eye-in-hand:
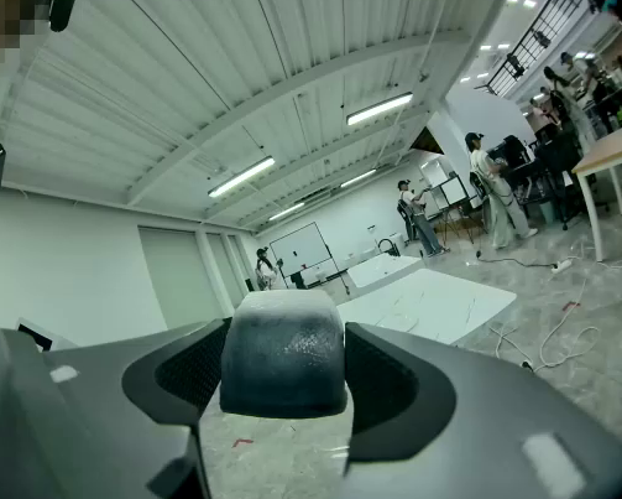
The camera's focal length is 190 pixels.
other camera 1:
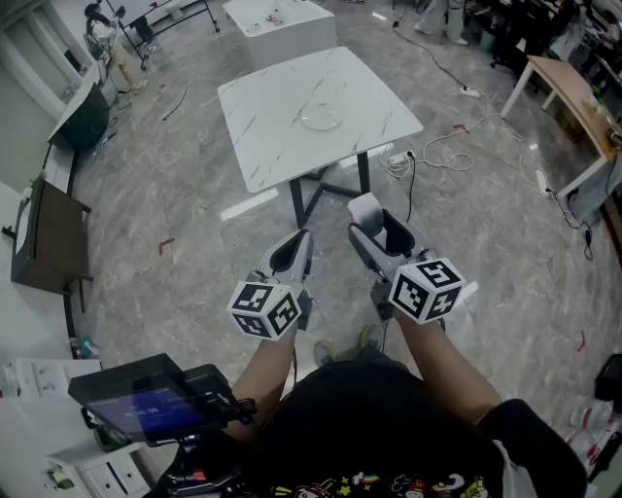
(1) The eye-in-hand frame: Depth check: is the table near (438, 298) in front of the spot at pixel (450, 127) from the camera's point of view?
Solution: yes
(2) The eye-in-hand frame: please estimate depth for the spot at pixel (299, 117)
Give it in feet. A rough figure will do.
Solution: 7 feet
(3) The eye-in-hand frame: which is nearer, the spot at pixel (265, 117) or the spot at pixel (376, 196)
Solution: the spot at pixel (265, 117)
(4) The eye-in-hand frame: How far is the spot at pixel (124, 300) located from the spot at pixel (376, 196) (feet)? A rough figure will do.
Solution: 19 feet
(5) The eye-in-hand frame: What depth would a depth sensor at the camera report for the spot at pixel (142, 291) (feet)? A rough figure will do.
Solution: 6 feet
